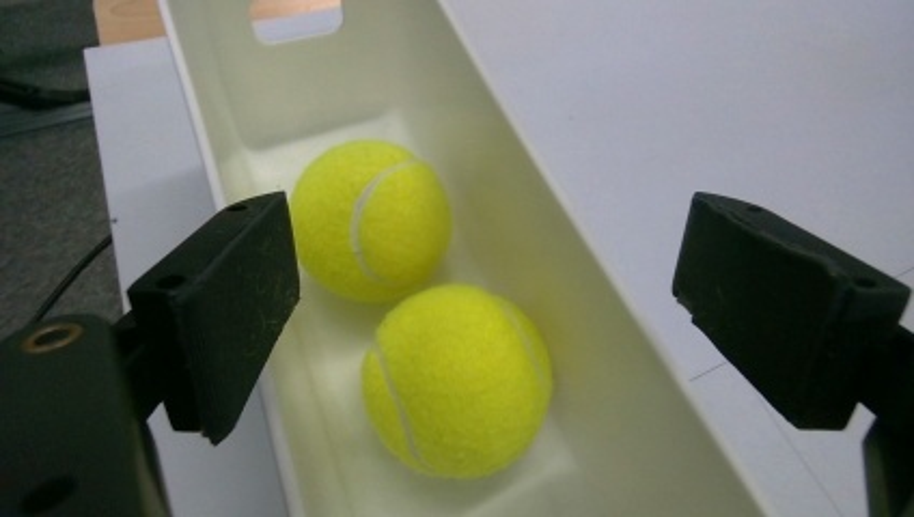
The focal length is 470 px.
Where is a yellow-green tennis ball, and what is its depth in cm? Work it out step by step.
Position in the image: (455, 365)
Endpoints: (457, 285), (457, 477)
Span in the image = 477 - 285 = 192 px
Actual span ~ 6.7 cm
Depth = focal length * actual span / span in the image = 470 * 6.7 / 192 = 16.4 cm
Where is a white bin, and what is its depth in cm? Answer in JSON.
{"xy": [371, 80], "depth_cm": 25.1}
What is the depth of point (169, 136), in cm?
25.6
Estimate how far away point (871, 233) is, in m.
0.269
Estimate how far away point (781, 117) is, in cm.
30.7
